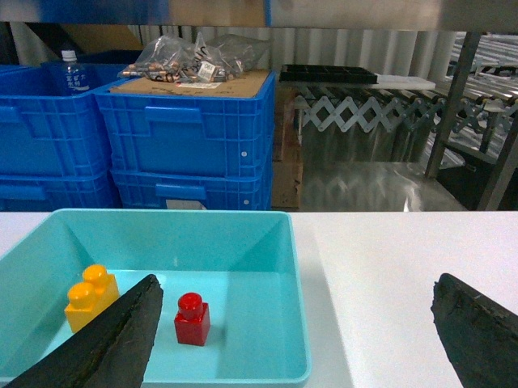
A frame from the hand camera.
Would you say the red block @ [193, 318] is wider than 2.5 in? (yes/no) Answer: no
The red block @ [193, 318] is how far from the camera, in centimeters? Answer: ~35.1 cm
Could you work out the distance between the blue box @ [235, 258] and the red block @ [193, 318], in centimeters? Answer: ~12.8 cm
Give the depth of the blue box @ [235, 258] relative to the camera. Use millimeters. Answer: ~466 mm
